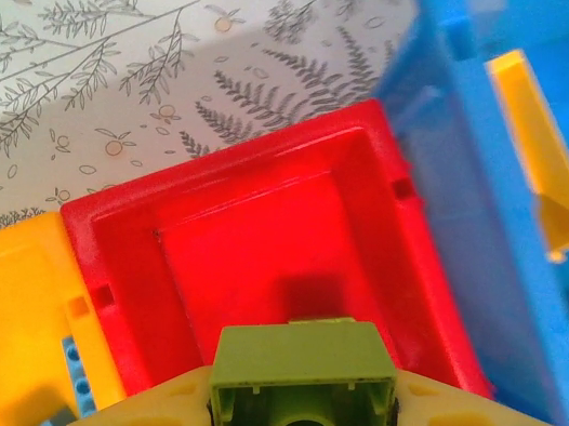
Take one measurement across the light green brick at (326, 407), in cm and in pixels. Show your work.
Real size ≈ 3.2 cm
Endpoints: (212, 407), (395, 407)
Apparent size = 395 − 212 = 183 px
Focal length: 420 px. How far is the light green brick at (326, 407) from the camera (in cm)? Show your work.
Distance from the camera = focal length × real size ÷ apparent size = 420 × 3.2 ÷ 183 = 7.3 cm
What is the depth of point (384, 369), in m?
0.076
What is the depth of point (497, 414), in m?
0.069
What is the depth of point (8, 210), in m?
0.219
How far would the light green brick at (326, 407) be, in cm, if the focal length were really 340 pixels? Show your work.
Distance from the camera = focal length × real size ÷ apparent size = 340 × 3.2 ÷ 183 = 5.9 cm
